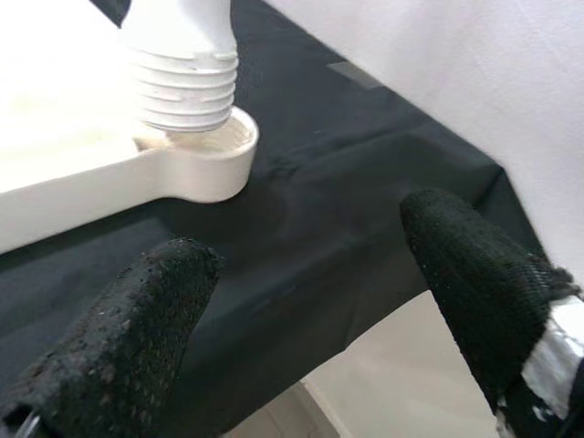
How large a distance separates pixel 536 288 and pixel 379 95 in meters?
0.351

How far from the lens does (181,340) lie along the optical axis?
8.0 cm

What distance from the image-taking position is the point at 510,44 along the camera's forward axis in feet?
0.965

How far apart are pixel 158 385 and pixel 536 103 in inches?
13.17

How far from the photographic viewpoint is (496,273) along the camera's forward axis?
0.214 feet

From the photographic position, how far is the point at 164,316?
7.3cm

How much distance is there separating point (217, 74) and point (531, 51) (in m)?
0.254

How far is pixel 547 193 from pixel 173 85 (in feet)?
0.984

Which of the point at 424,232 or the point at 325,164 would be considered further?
the point at 325,164

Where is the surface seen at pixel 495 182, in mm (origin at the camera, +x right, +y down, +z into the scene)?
(180, -35, 336)

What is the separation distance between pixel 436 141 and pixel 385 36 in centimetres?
12.2

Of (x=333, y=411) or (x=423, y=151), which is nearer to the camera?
(x=423, y=151)

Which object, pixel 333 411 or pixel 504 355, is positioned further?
pixel 333 411

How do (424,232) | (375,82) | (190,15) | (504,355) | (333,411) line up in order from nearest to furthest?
(504,355) → (424,232) → (190,15) → (375,82) → (333,411)

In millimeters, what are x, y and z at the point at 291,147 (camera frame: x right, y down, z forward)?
(-4, -57, 294)

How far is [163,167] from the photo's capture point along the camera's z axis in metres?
0.205

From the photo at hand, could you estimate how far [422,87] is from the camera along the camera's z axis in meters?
0.360

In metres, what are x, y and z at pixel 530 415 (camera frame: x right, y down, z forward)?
(0.038, 0.032, 0.061)

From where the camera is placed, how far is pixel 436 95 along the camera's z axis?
1.156 feet

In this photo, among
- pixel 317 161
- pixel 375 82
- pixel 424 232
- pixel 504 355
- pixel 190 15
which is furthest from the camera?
pixel 375 82

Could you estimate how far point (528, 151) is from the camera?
0.308m

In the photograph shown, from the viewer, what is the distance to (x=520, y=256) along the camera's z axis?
66 mm

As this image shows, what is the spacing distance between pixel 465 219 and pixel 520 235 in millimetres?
304
